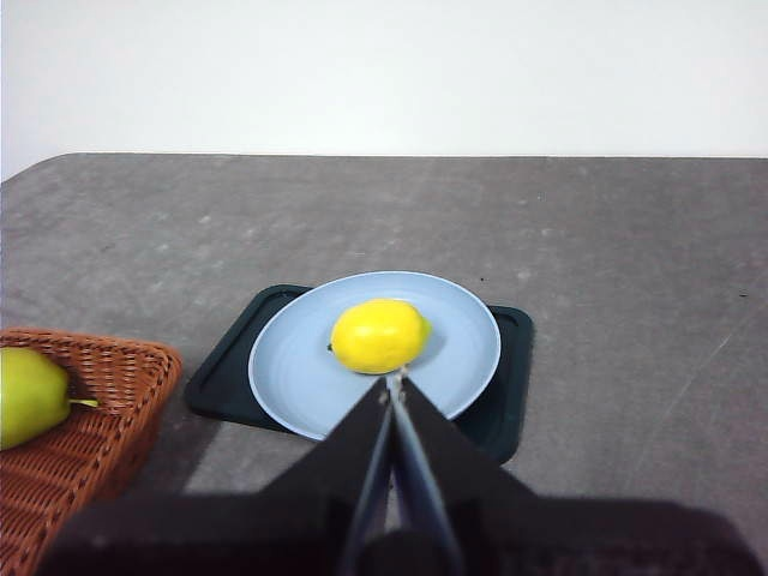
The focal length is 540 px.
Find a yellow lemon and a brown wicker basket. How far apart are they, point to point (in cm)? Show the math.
Yellow lemon: pixel (379, 337), depth ≈ 41.2 cm
Brown wicker basket: pixel (72, 443), depth ≈ 41.9 cm
Difference in the image plane ≈ 25.1 cm
Depth difference = 41.9 − 41.2 = 0.7 cm
Distance = √(difference in the image plane² + depth difference²) = √(25.1² + 0.7²) = 25.1 cm
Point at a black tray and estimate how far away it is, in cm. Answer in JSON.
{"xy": [228, 372], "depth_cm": 47.0}
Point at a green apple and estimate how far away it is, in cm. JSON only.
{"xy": [31, 395], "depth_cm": 39.4}
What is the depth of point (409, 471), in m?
0.10
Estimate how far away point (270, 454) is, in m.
0.40
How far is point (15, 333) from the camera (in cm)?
44.3
